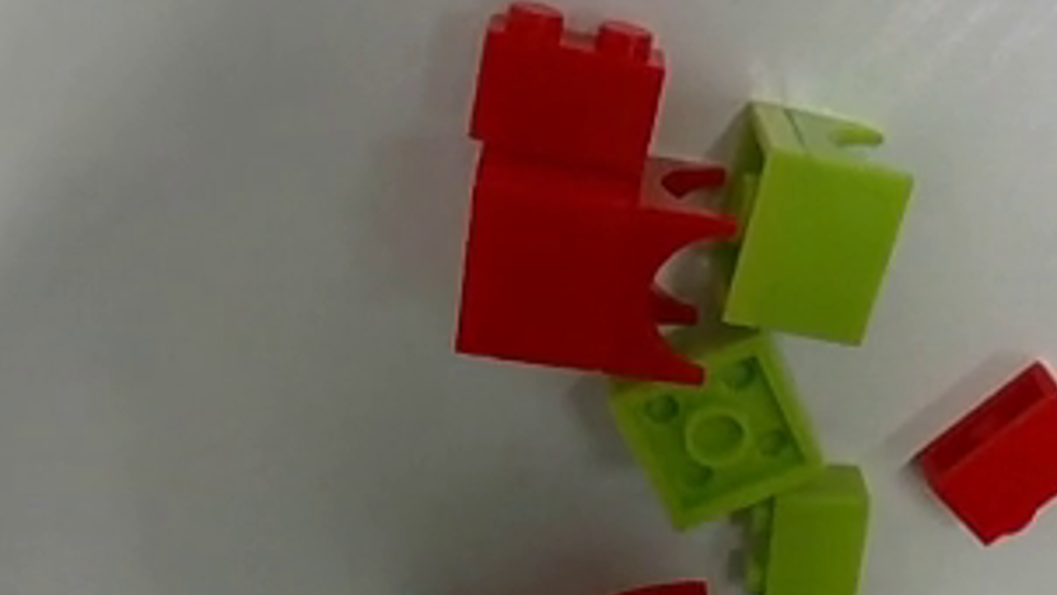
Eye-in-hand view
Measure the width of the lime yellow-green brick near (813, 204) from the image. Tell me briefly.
1.4 centimetres
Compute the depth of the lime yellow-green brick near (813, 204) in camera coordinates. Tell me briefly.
About 11.6 centimetres from the camera.
